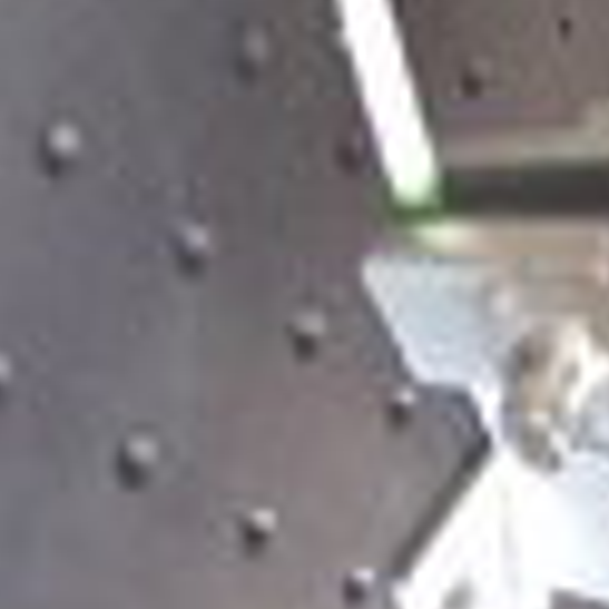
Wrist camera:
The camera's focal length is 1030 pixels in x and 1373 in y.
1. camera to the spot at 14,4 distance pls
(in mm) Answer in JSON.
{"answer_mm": 128}
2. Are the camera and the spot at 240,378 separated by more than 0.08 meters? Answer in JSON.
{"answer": true}
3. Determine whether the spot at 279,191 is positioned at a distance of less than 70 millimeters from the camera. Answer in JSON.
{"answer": false}
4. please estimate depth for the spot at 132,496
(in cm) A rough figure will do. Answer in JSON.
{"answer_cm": 14}
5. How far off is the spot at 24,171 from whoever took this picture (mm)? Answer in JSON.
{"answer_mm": 129}
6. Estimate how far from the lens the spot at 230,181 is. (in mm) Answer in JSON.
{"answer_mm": 151}
